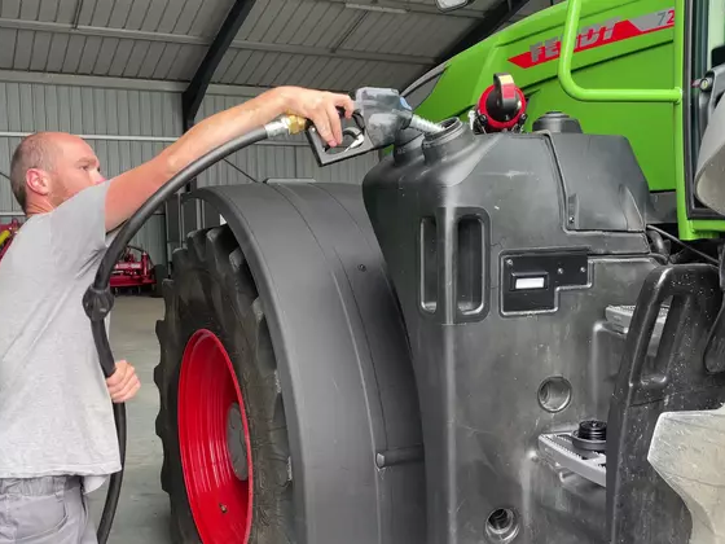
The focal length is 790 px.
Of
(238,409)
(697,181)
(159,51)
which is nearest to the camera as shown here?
(697,181)

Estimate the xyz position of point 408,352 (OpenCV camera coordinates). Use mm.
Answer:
(108, 190, 1847)

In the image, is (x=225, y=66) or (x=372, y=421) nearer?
(x=372, y=421)

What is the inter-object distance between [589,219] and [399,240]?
396 mm

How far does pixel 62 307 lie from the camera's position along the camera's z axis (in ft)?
6.50

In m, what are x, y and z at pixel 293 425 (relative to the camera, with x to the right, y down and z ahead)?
(-0.16, 0.35, 1.79)

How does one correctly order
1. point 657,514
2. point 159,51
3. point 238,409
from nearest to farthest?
point 657,514 < point 238,409 < point 159,51

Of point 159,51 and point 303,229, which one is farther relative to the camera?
point 159,51

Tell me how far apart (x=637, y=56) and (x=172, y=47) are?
1242 cm

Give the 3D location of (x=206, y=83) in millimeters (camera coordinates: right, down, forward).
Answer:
(-2795, -3375, 14090)

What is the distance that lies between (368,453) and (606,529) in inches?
25.3

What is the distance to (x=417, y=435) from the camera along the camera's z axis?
181 cm

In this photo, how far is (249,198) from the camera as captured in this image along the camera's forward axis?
2156 millimetres

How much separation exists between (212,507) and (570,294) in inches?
63.9

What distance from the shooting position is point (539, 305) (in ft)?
5.14

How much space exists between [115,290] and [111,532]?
1041cm

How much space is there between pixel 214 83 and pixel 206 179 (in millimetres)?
1903

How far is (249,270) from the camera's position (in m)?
2.09

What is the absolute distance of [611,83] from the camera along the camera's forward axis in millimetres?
2534

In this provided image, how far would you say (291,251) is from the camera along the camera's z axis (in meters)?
1.97

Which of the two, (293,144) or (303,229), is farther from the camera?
(293,144)

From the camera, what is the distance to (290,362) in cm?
181

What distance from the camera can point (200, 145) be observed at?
5.84ft
